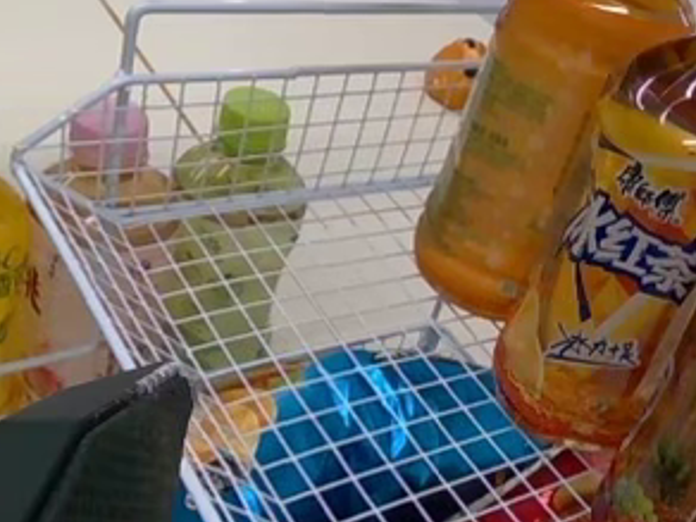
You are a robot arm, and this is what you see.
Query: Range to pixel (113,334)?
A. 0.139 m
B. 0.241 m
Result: B
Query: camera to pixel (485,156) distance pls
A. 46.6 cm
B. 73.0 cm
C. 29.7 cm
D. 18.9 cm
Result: C
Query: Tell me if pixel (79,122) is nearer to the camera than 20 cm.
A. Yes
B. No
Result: B
